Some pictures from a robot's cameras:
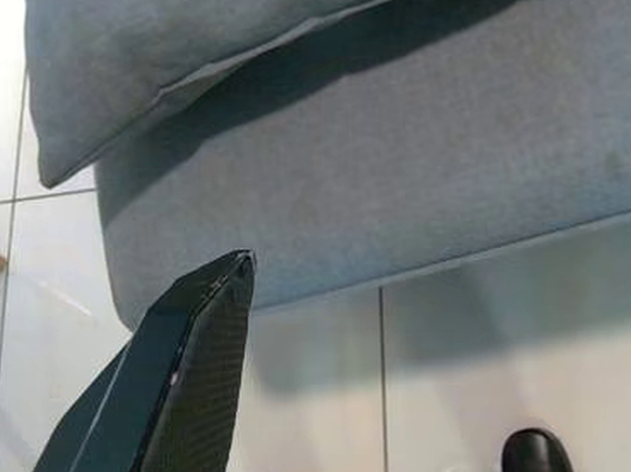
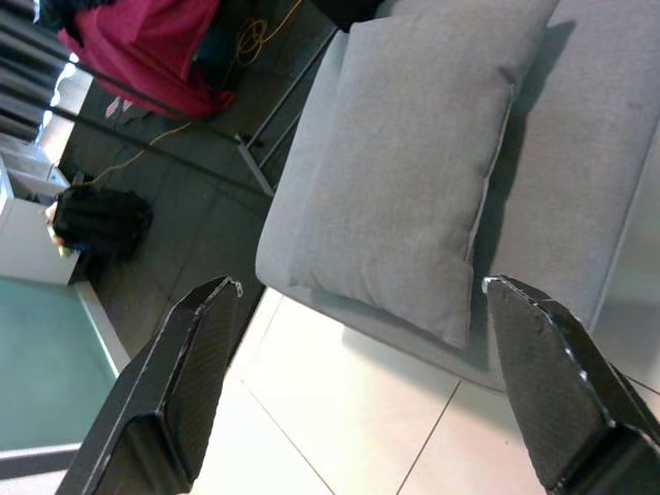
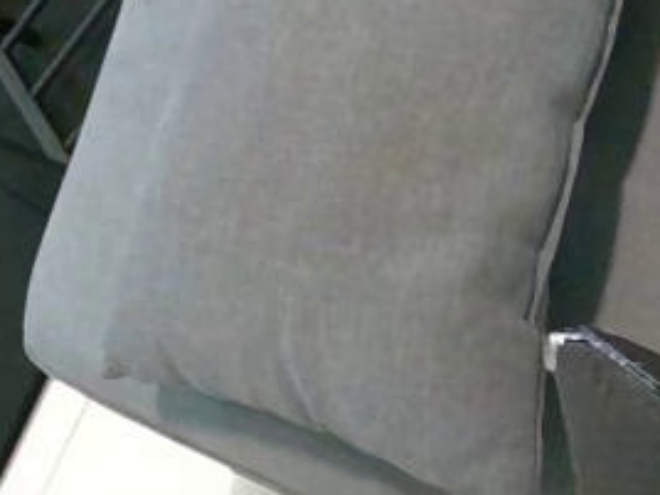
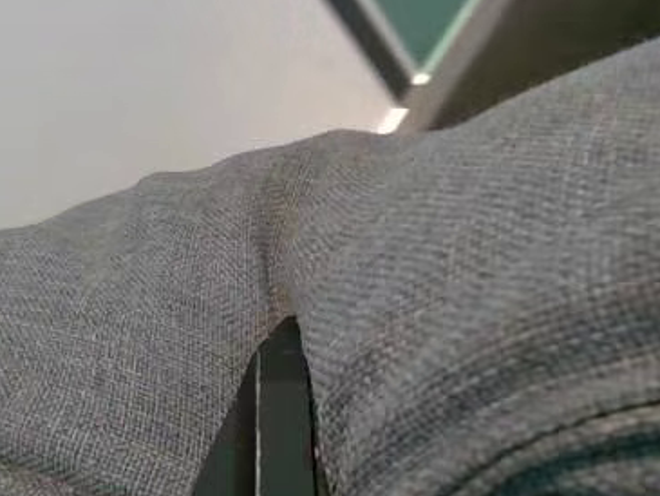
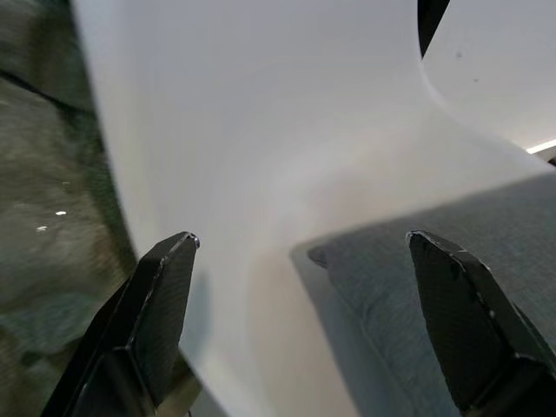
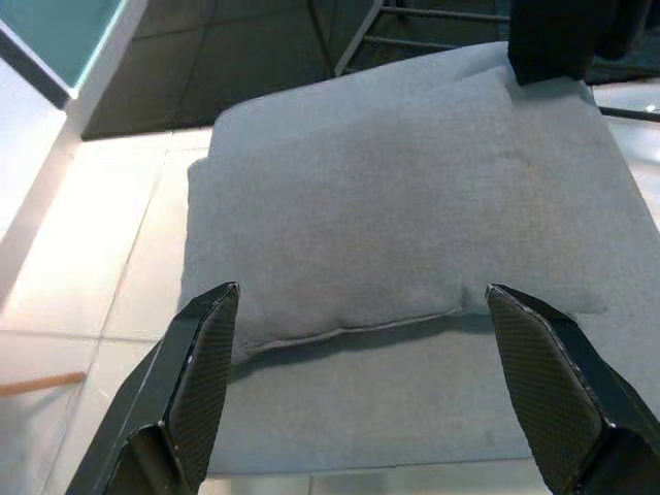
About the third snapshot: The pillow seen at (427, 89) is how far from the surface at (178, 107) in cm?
16.9
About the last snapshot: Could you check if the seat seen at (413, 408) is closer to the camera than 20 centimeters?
No
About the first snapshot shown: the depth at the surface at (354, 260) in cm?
40.2
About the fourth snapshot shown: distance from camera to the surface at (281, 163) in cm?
14.1
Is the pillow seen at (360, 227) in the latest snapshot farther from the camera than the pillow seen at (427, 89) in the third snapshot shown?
No
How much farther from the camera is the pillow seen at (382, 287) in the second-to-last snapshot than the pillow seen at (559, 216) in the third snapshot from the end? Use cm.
23.2
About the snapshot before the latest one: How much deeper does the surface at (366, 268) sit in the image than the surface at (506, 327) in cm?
24.8
